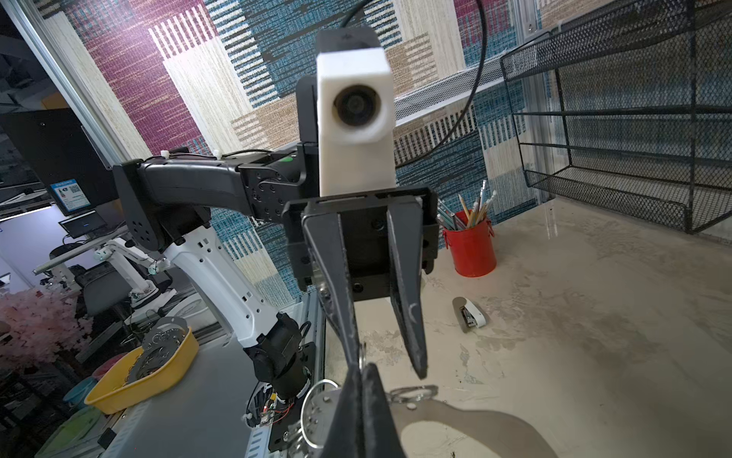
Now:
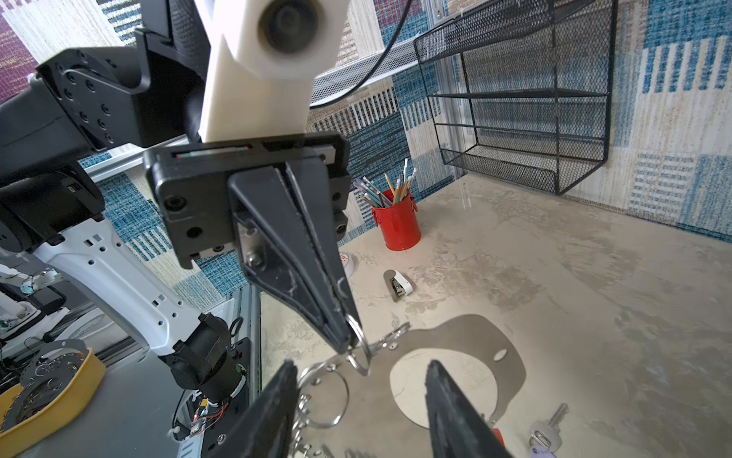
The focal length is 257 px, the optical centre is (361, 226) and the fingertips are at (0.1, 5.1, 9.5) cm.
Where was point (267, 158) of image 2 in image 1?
[366, 203]
